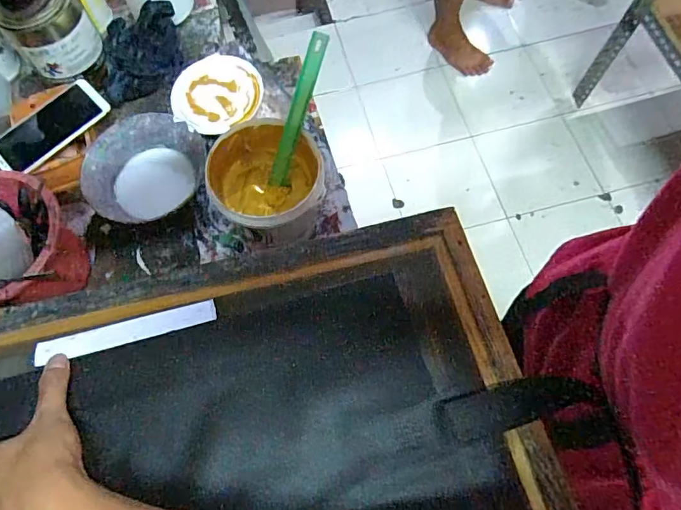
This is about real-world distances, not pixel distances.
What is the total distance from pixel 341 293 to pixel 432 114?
129.0cm

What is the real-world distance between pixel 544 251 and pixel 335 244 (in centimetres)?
118.8

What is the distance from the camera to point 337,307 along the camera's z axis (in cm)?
43.6

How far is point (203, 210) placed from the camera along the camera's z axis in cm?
61.1

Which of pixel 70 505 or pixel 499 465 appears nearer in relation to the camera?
pixel 70 505

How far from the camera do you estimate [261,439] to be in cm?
38.4

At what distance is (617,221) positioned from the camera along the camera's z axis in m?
1.483

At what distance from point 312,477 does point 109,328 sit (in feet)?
0.718

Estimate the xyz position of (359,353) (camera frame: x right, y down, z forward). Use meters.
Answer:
(0.016, 0.087, 0.422)

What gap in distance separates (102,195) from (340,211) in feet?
0.992

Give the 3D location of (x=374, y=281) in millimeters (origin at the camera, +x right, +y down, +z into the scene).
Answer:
(31, 24, 445)

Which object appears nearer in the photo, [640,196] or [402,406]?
[402,406]

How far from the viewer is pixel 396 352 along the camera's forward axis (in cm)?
42.2

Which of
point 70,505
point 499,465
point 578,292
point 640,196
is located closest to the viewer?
point 70,505

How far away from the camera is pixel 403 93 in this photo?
5.103 ft

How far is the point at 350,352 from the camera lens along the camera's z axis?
422 millimetres

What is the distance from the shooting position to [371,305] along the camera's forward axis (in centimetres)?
43.8

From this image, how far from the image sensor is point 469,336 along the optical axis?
0.427 metres

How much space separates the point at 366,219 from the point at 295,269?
3.428ft

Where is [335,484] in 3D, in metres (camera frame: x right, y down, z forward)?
(-0.004, 0.180, 0.375)

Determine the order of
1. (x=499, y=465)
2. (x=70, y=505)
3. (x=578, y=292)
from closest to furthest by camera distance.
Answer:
(x=70, y=505)
(x=499, y=465)
(x=578, y=292)

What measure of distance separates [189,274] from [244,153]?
17.9cm

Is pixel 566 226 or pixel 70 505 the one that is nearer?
pixel 70 505
